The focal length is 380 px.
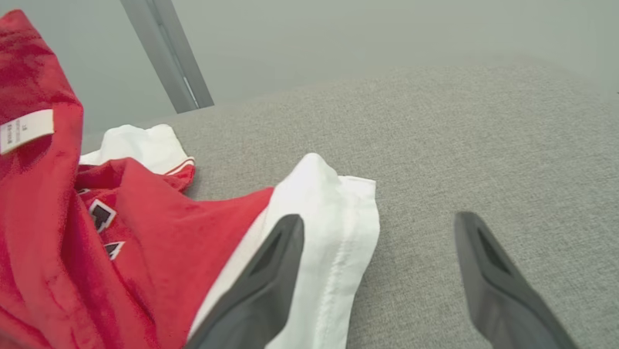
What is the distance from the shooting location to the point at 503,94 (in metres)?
0.335

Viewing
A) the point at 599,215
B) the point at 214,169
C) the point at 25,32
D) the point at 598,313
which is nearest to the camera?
the point at 598,313

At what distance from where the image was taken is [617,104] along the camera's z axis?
29.6 cm

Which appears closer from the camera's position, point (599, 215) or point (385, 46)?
point (599, 215)

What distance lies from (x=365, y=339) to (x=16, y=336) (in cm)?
16.0

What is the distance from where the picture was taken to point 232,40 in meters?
0.728

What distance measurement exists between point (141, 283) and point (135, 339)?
0.94 inches

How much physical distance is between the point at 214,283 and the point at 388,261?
3.67 inches

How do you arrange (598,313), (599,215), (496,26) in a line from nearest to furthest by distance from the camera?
(598,313) < (599,215) < (496,26)

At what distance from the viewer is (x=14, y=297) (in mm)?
190

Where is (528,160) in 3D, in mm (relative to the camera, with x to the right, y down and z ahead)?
(154, -10, 249)

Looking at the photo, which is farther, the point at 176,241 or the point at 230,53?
the point at 230,53

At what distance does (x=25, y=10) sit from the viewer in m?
0.666

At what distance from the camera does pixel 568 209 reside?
206 millimetres

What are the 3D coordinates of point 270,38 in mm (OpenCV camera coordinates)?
(-70, -250, 728)

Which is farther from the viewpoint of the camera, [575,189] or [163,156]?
[163,156]

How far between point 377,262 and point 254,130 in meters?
0.202

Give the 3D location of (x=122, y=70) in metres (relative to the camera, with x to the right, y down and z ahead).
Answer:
(-0.329, -0.183, 0.730)

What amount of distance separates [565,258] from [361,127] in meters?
0.193

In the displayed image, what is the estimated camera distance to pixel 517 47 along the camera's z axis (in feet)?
2.447

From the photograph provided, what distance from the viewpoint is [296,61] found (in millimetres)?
754

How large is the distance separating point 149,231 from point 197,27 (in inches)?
24.43

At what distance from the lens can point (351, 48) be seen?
0.743 meters
